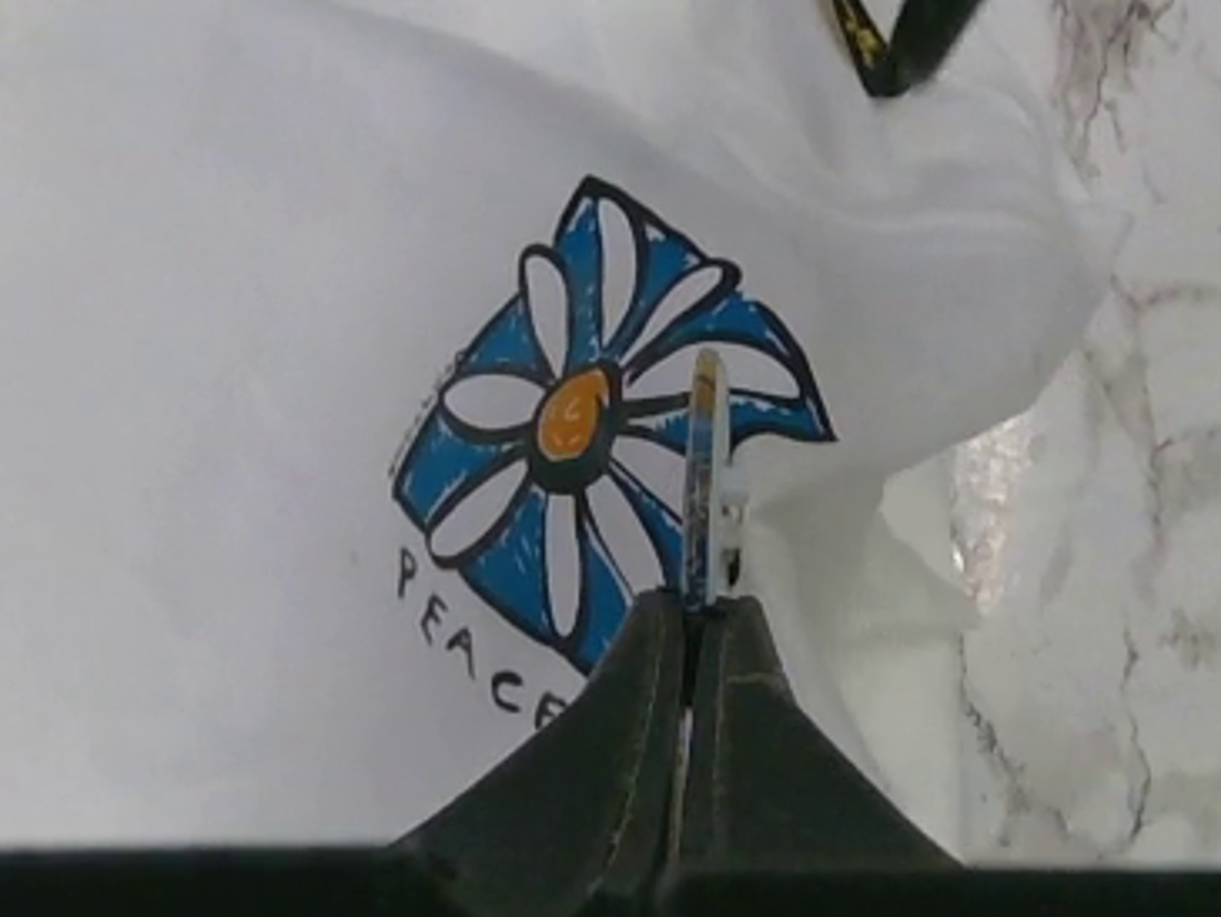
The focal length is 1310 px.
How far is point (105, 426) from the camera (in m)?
0.31
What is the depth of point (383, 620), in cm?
31.5
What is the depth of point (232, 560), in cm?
31.2
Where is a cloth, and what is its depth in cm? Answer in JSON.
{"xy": [225, 219], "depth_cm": 32.4}
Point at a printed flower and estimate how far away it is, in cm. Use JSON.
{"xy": [536, 480], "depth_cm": 19.5}
